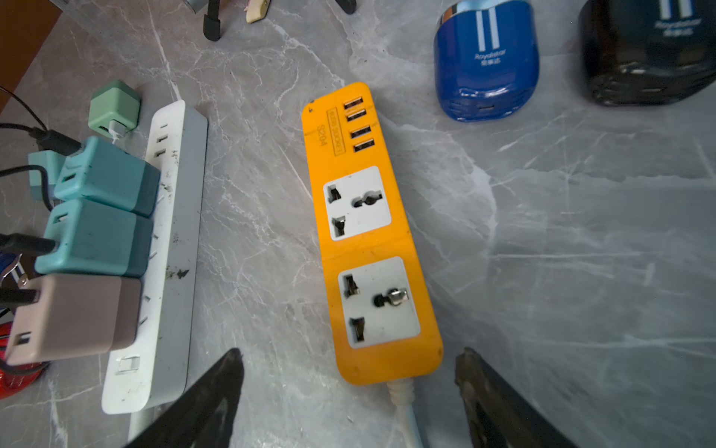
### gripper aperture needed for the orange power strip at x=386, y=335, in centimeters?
around 4.8 cm

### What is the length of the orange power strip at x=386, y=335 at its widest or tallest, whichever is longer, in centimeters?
around 15.7 cm

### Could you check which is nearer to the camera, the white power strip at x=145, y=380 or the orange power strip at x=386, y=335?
the orange power strip

